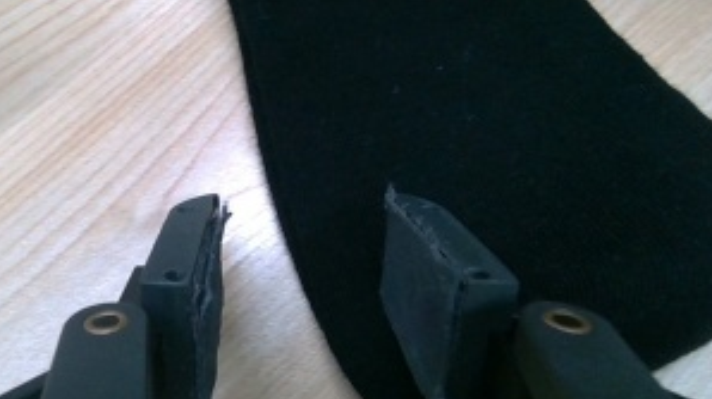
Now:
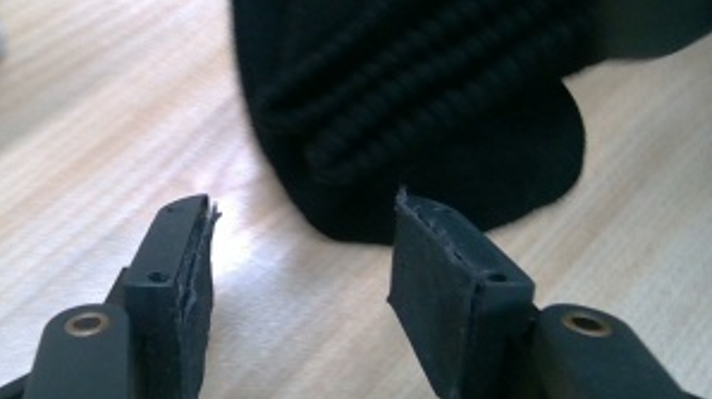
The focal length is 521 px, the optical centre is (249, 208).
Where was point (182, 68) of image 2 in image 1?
[129, 76]
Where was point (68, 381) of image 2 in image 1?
on the gripper
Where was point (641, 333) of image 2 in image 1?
hidden
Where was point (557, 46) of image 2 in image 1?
moved
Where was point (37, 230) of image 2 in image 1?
out of view
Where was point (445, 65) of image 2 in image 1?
moved
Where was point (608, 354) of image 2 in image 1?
on the gripper
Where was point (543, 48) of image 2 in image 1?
moved
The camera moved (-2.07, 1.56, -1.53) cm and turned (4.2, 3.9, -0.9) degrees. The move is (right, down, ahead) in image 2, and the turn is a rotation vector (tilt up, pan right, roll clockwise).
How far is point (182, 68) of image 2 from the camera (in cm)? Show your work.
In image 1: (129, 76)
Lens distortion: small
Corrected for the turn = (129, 76) rotated by (-4.2, -3.9, 0.9) degrees = (95, 112)
Shift in x = 95 - 182 = -87 px
Pixels from centre = 95 - 249 = -154 px
Depth = (focal length * move right - pixels from centre * move ahead) / shift = (521 * (-2.07) - (-154) * (-1.53)) / (-87) = (-1078.47 - 235.62) / (-87) = -1314.09 / (-87) = 15.1 cm
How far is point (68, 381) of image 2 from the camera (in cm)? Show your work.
In image 1: it moves with the camera, so can't triangulate
Depth ~ 5.7 cm
